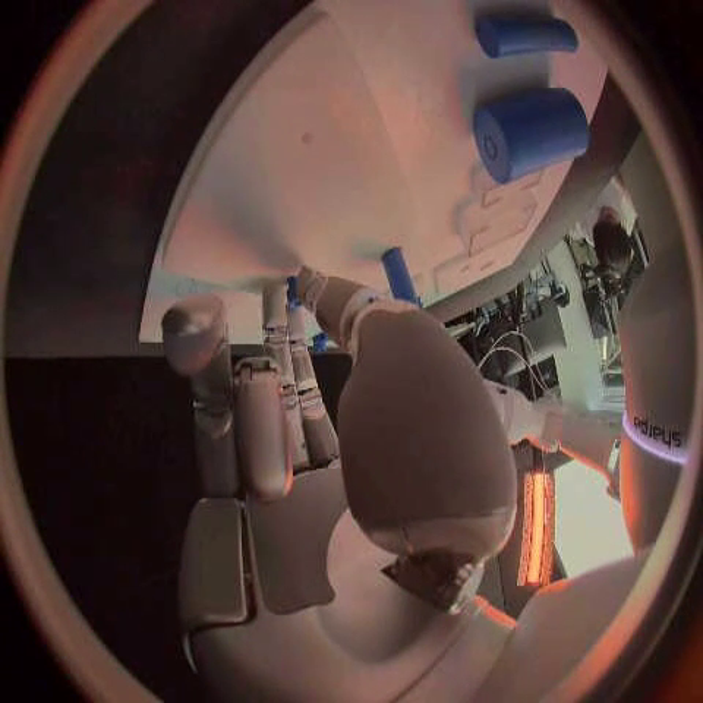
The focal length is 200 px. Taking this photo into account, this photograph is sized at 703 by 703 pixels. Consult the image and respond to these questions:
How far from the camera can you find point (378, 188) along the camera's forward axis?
0.093 metres

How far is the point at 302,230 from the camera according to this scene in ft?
0.341

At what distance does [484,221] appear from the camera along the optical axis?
11.9 cm

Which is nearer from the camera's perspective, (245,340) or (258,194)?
(258,194)

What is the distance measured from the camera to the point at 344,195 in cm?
9.2

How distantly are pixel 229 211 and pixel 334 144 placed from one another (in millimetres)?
53

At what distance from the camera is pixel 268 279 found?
131 mm

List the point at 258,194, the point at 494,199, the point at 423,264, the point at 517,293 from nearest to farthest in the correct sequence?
1. the point at 258,194
2. the point at 494,199
3. the point at 423,264
4. the point at 517,293

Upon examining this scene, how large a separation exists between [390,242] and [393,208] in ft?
0.109

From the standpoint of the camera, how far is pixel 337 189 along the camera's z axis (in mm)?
87

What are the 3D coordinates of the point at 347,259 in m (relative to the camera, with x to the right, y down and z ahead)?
(0.001, -0.057, 0.148)

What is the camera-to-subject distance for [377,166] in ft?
0.264

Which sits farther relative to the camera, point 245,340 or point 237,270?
point 245,340

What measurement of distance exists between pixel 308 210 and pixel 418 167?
62 millimetres

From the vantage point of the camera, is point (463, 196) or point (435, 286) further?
point (435, 286)

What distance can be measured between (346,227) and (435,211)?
0.224 feet

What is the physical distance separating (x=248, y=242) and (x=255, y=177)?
3.5 cm

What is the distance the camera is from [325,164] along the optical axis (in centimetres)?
7.2

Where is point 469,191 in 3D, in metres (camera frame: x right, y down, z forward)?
(0.087, -0.091, 0.107)

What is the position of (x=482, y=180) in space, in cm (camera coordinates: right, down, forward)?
(9.2, -9.3, 9.6)

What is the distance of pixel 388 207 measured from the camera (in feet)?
0.357

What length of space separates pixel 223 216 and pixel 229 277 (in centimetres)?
4.6

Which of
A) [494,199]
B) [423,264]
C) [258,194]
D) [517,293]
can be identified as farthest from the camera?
[517,293]
